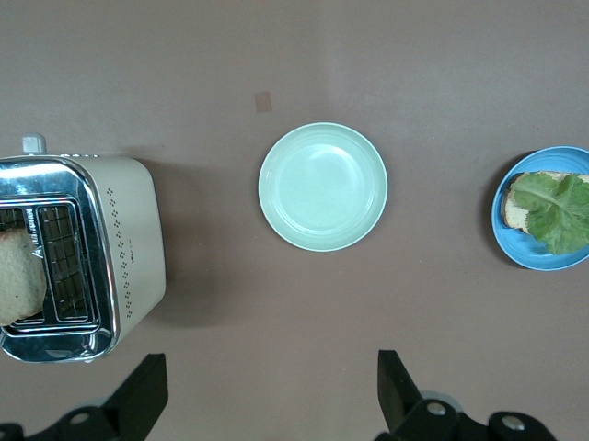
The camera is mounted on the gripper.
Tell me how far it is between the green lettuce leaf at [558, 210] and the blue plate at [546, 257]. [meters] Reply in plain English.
Looks like 0.090 meters.
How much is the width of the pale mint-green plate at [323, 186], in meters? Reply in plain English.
roughly 0.202 meters
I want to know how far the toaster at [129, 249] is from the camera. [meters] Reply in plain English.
Close to 0.460 meters.
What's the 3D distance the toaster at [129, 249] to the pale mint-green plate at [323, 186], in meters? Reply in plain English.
They're about 0.295 meters apart.
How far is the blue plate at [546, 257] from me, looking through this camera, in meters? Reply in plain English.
Roughly 0.583 meters from the viewpoint.
